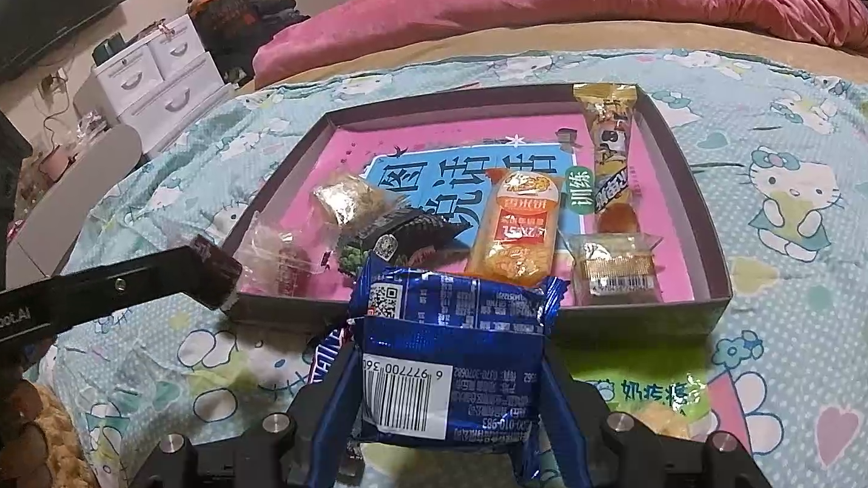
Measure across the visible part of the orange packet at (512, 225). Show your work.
Actual size ~ 4.1 cm
Opposite edges: (483, 220), (556, 234)
Apparent size = sqrt((556 - 483)**2 + (234 - 220)**2) = 74 px
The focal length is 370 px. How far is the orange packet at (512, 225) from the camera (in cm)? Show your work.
Depth = focal length * actual size / apparent size = 370 * 4.1 / 74 = 20.5 cm
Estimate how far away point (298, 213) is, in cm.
28.7
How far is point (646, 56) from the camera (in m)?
0.371
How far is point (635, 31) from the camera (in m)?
0.445
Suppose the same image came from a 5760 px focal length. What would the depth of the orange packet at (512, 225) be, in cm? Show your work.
Depth = focal length * actual size / apparent size = 5760 * 4.1 / 74 = 319.1 cm
